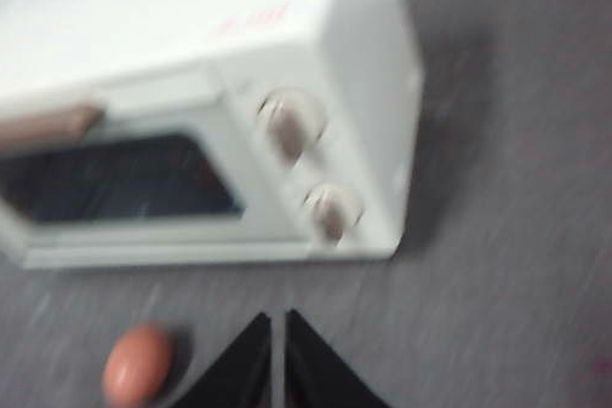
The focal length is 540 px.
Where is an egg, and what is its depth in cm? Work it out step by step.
Location: (139, 358)
Edges: (109, 354), (164, 381)
Span in pixels = √((164 - 109)² + (381 - 354)²) = 61 px
Physical span ≈ 4.3 cm
Distance = focal length · physical span / span in pixels = 540 · 4.3 / 61 = 38.1 cm
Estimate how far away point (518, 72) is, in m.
0.491
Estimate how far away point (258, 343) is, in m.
0.103
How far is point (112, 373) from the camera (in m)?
0.377
